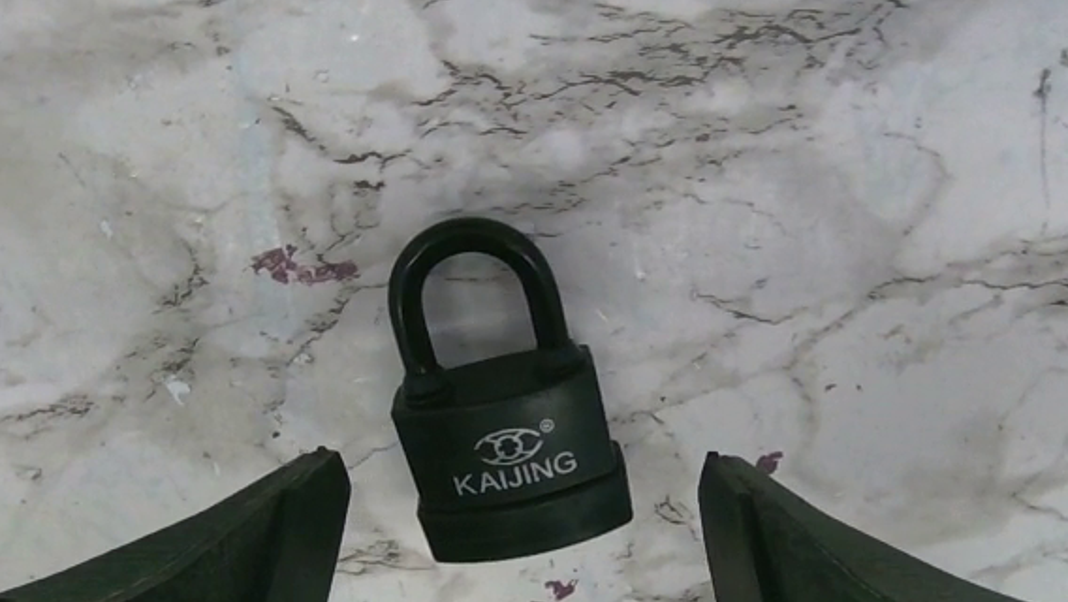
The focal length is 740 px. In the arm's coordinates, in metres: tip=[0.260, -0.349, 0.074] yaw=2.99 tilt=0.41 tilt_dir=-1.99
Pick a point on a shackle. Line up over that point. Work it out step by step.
Shackle: at (459, 236)
Where the gripper would land: (510, 389)
Offset right in the picture ~ -0.011 m
Offset up in the picture ~ 0.036 m
Picture right, in the arm's axes = (cos(yaw), sin(yaw)) = (cos(2.99), sin(2.99)) = (-0.989, 0.151)
Picture up, in the arm's axes = (-sin(yaw), cos(yaw)) = (-0.151, -0.989)
Move = offset right * picture right + offset up * picture up = -0.011 * (-0.989, 0.151) + 0.036 * (-0.151, -0.989) = (0.005, -0.037) m
Goal = tip + move = (0.260, -0.349) + (0.005, -0.037) = (0.265, -0.386) m
Length of the move = sqrt(0.005**2 + (-0.037)**2) = 0.037 m
Lined up before the move (within 0.02 m)? 0.037 >= 0.02, so no
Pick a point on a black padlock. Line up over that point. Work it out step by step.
Black padlock: at (514, 458)
Where the gripper would land: (510, 389)
Offset right in the picture ~ 0.001 m
Offset up in the picture ~ -0.017 m
Picture right, in the arm's axes = (cos(yaw), sin(yaw)) = (cos(2.99), sin(2.99)) = (-0.989, 0.151)
Picture up, in the arm's axes = (-sin(yaw), cos(yaw)) = (-0.151, -0.989)
Move = offset right * picture right + offset up * picture up = 0.001 * (-0.989, 0.151) + (-0.017) * (-0.151, -0.989) = (0.002, 0.017) m
Goal = tip + move = (0.260, -0.349) + (0.002, 0.017) = (0.262, -0.332) m
Length of the move = sqrt(0.002**2 + 0.017**2) = 0.017 m
Lined up before the move (within 0.02 m)? 0.017 < 0.02, so yes
